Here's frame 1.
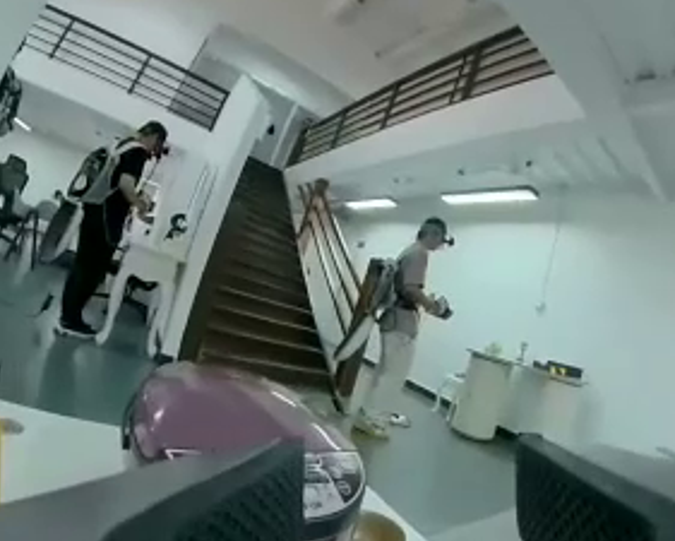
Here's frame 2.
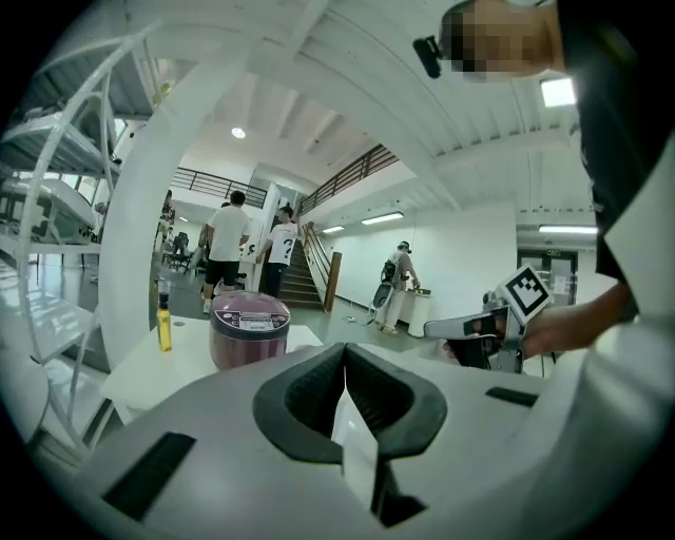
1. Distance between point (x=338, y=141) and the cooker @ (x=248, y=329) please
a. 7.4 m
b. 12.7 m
a
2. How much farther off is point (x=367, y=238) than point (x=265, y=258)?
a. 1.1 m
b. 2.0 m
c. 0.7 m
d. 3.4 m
b
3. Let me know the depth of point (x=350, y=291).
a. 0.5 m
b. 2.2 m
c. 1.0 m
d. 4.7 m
d
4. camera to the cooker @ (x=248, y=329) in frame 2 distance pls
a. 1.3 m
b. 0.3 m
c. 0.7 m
b
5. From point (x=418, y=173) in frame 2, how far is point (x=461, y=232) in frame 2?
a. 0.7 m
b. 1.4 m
b
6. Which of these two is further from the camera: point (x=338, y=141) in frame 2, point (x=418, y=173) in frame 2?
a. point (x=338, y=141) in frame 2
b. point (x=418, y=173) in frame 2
a
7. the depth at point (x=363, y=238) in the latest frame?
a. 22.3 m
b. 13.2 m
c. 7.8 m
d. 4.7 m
d
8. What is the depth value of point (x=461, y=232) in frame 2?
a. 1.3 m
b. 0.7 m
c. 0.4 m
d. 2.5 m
d
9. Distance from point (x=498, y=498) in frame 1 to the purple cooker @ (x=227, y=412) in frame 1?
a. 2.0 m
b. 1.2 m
a
